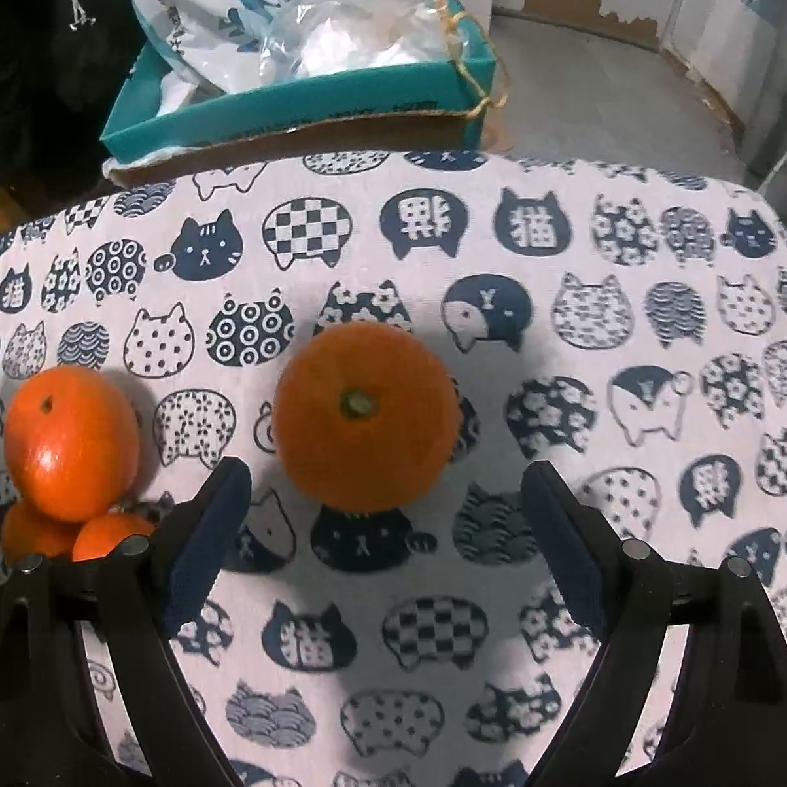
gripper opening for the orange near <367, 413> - 57 mm
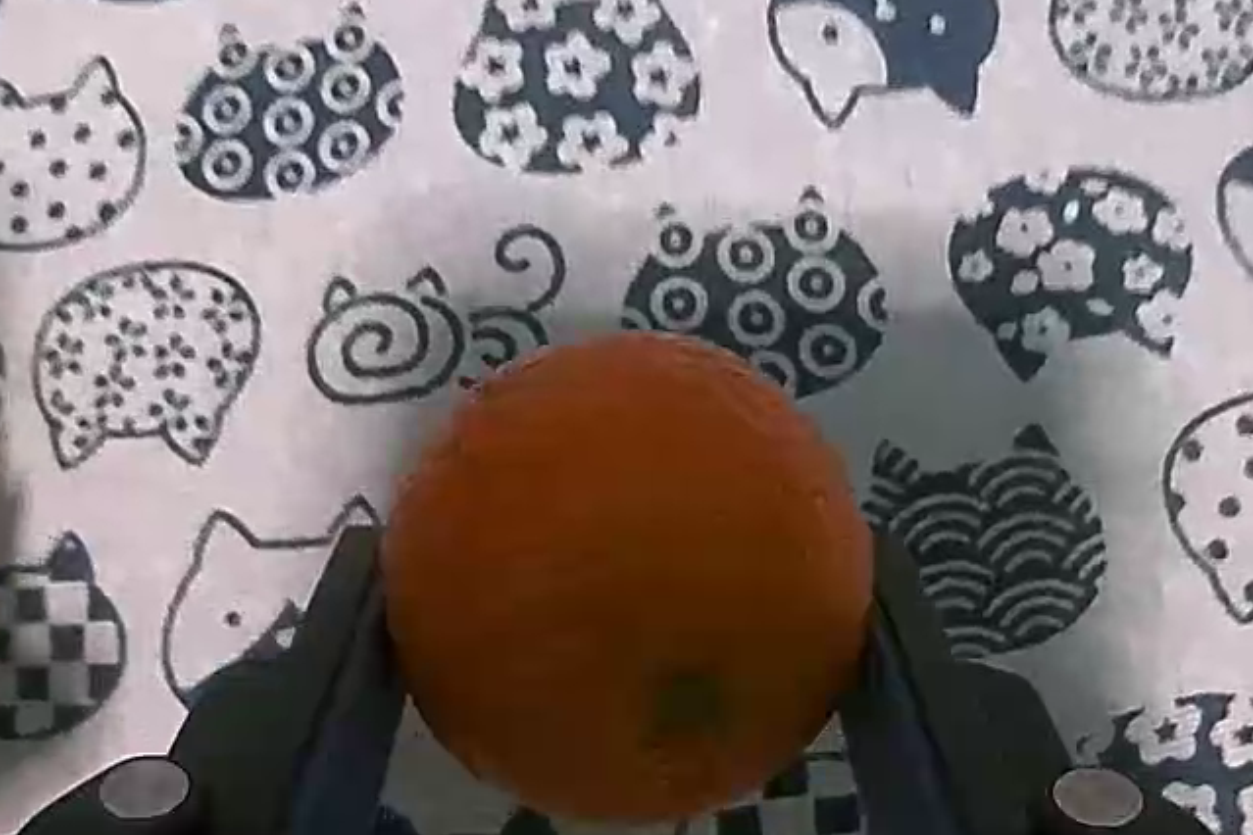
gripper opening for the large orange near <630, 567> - 41 mm
